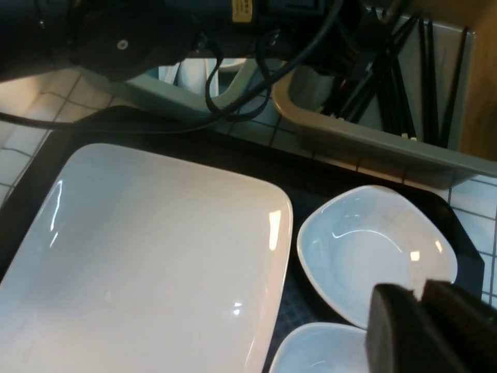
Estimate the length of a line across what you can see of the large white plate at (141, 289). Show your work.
True size ≈ 24.5 cm
Edges: (18, 251), (278, 304)
Apparent size = √((278 - 18)² + (304 - 251)²) = 265 px
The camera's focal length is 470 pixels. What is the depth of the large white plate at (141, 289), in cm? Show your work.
Distance = focal length · true size / apparent size = 470 · 24.5 / 265 = 43.5 cm
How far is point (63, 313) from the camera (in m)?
0.419
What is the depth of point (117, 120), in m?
0.516
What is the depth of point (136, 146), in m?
0.505
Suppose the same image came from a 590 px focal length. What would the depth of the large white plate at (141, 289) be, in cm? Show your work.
Distance = focal length · true size / apparent size = 590 · 24.5 / 265 = 54.5 cm
